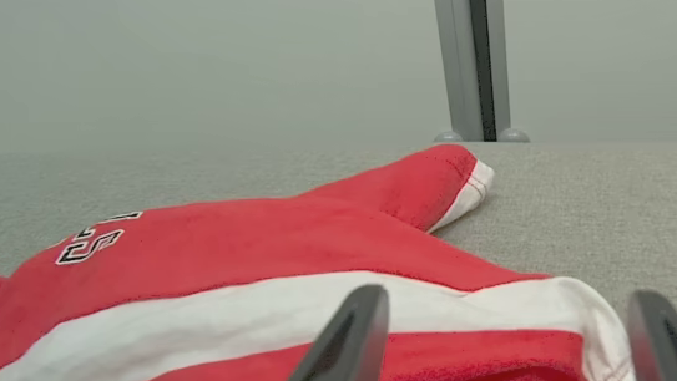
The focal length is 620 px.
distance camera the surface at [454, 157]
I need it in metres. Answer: 0.310
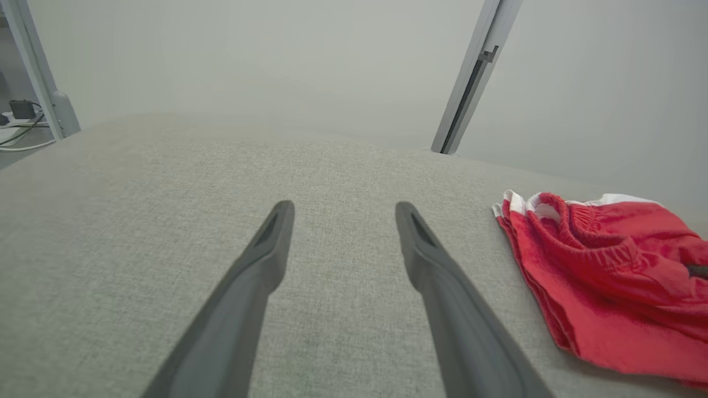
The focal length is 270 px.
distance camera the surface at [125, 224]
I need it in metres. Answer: 0.200
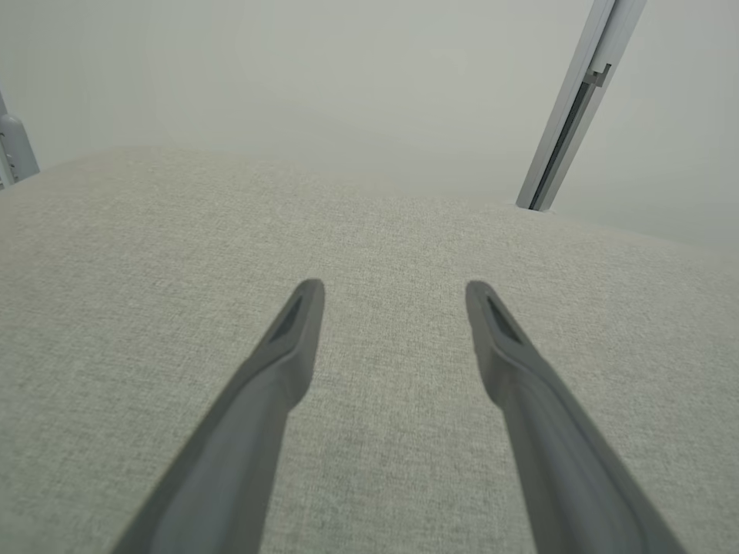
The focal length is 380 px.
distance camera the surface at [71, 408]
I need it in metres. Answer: 0.174
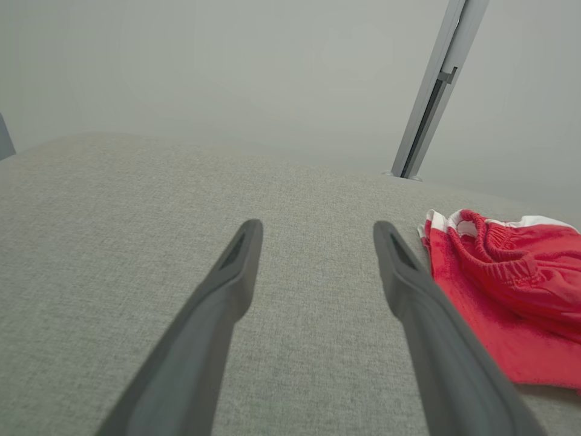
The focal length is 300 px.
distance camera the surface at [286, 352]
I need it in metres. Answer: 0.185
